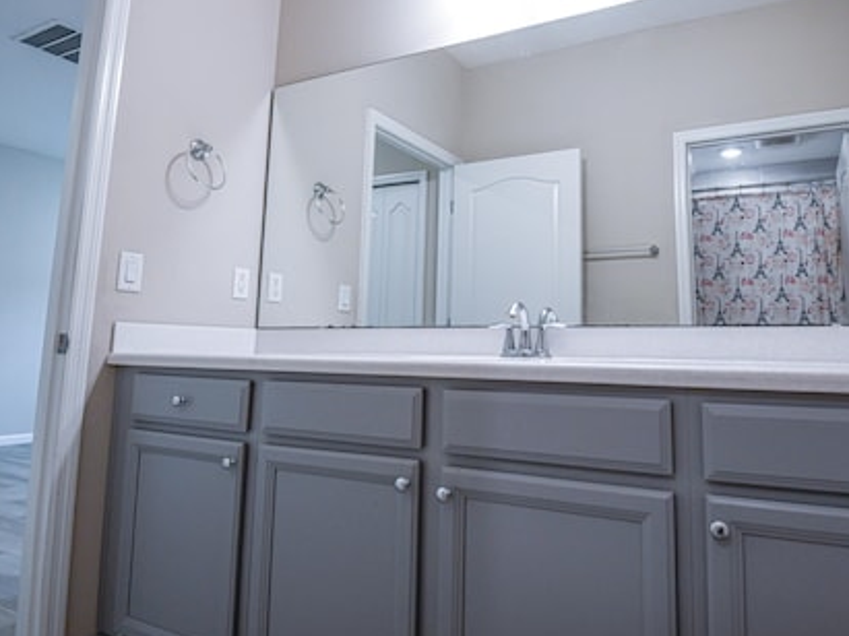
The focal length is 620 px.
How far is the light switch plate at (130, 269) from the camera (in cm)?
185.4
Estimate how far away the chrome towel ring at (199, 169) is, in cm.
207.5
